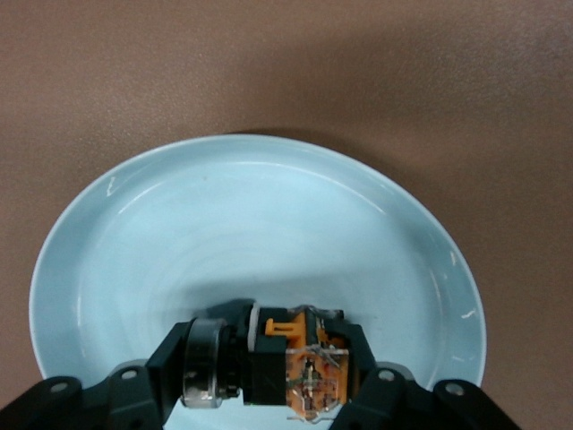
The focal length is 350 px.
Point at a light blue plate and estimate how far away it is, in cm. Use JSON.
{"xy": [198, 224], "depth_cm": 14.0}
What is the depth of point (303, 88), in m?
0.13
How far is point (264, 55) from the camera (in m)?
0.12
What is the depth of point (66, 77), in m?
0.13
